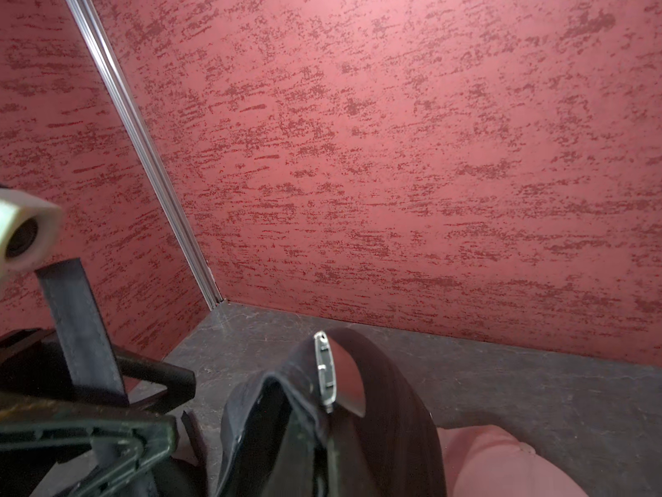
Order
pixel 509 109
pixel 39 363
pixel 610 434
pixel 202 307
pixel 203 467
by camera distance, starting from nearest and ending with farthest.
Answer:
pixel 39 363 < pixel 509 109 < pixel 610 434 < pixel 203 467 < pixel 202 307

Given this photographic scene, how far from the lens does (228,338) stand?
2.351ft

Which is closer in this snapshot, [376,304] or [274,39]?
[274,39]

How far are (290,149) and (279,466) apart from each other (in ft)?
1.711

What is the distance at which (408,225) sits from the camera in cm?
50.4

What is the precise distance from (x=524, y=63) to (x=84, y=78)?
32.15 inches

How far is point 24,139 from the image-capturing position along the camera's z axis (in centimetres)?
50.4

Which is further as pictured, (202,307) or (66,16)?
(202,307)

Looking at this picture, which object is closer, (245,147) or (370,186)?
(370,186)

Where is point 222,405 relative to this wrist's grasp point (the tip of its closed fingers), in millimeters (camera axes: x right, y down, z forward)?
(-212, 238, 451)

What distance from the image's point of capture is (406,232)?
0.512m

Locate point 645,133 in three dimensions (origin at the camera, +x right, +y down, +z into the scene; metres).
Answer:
(0.362, -0.124, 0.330)

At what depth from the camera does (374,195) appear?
50.3 centimetres

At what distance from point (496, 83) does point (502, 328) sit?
0.387 meters

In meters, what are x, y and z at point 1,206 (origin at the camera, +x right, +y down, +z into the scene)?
(-0.131, -0.016, 0.106)

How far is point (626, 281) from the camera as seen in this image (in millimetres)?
410

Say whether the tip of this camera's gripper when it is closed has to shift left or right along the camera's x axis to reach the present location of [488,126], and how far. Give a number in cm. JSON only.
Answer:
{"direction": "right", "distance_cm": 21.6}

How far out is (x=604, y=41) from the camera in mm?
307

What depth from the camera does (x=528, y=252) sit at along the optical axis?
1.455 ft

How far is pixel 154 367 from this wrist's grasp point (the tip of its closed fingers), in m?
0.121

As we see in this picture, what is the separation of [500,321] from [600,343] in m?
0.138

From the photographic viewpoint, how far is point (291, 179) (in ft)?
1.845

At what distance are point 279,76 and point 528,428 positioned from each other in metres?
0.638

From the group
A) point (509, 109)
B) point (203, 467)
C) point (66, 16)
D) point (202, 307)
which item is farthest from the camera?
point (202, 307)

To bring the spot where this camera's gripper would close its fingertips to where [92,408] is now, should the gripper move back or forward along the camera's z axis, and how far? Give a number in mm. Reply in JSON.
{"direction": "forward", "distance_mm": 19}

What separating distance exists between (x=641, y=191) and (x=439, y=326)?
13.96 inches

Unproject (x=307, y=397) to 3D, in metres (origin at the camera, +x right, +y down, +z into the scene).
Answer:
(-0.006, 0.036, 0.073)
